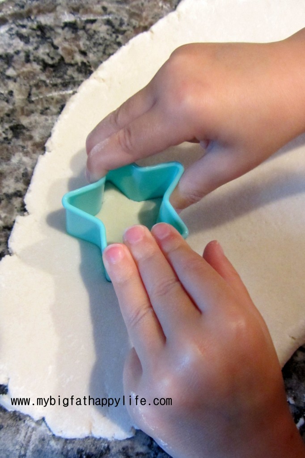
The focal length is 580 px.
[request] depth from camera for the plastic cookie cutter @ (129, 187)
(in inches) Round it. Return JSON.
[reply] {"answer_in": 12}
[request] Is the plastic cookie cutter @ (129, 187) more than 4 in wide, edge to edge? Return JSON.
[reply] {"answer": false}
